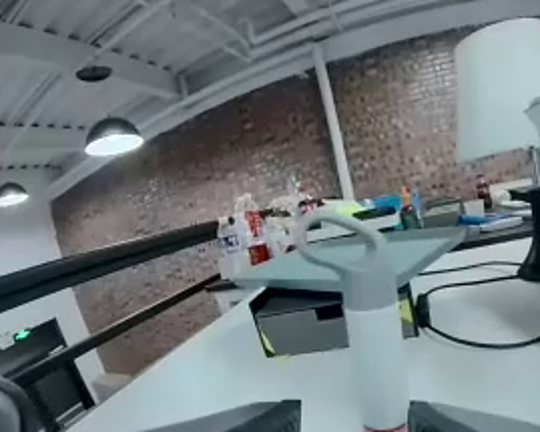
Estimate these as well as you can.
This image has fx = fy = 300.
1. Distance of the handle at (380, 412) from the lens, in feet? Reply in plain English.
The camera's distance to the handle at (380, 412) comes out to 0.3 feet.
2. Distance of pixel (330, 400) from the lens, in feet? Reply in plain English.
The camera's distance to pixel (330, 400) comes out to 0.8 feet.
3. Distance of pixel (290, 29) from the lens, in feet? Reply in plain English.
The camera's distance to pixel (290, 29) comes out to 8.6 feet.
4. Distance of pixel (121, 278) from the lens, in feet? Reply in plain English.
The camera's distance to pixel (121, 278) comes out to 15.6 feet.
